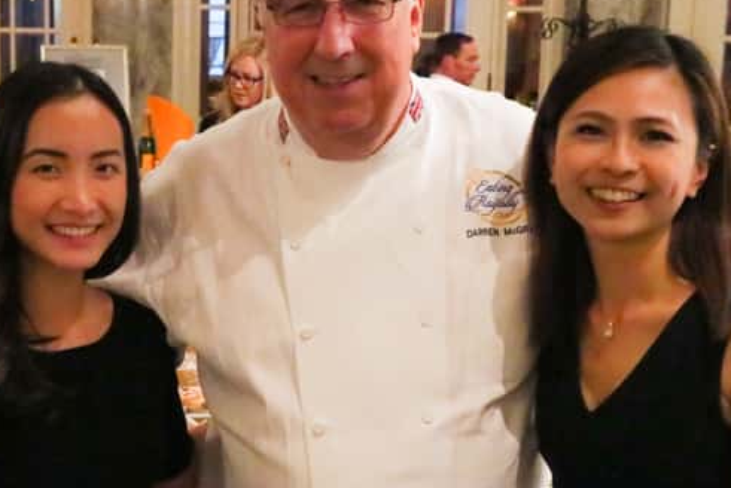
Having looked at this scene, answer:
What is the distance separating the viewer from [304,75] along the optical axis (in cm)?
161

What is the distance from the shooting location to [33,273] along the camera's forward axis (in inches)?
63.6

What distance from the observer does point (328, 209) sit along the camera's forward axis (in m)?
1.67

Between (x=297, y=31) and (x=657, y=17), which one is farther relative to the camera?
(x=657, y=17)

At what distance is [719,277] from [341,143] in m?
0.44

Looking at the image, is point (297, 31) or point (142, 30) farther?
point (142, 30)

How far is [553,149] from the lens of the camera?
5.40 ft

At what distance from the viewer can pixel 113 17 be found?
866 centimetres

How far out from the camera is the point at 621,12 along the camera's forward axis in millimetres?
8084

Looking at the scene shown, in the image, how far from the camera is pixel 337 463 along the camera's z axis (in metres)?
1.60

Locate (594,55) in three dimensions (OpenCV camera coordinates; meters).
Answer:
(0.24, -0.20, 1.59)

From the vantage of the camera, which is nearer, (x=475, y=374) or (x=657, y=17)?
(x=475, y=374)

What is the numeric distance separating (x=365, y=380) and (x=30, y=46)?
8.32 metres

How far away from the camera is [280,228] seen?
5.54ft

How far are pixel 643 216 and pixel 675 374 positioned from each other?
0.17 meters

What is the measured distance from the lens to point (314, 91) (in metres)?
1.61

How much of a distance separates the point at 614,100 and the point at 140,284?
57 cm

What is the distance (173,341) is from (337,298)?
0.22 meters

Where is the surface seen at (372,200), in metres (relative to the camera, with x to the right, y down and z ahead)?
(0.01, -0.05, 1.68)

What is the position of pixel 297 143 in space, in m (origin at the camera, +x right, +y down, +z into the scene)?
(-0.08, -0.12, 1.72)

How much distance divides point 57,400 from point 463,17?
7.41 meters
